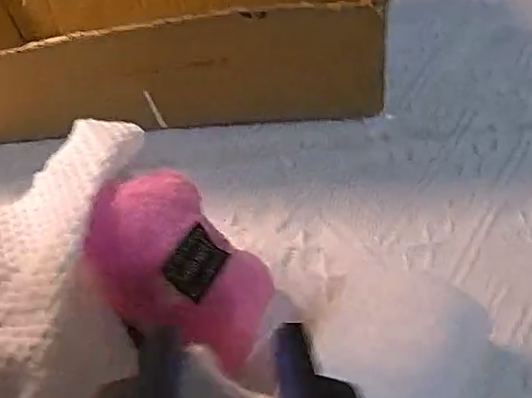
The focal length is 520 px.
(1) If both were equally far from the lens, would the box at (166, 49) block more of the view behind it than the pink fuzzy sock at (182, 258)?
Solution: yes
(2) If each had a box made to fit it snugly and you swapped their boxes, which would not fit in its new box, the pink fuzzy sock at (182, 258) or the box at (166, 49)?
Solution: the box
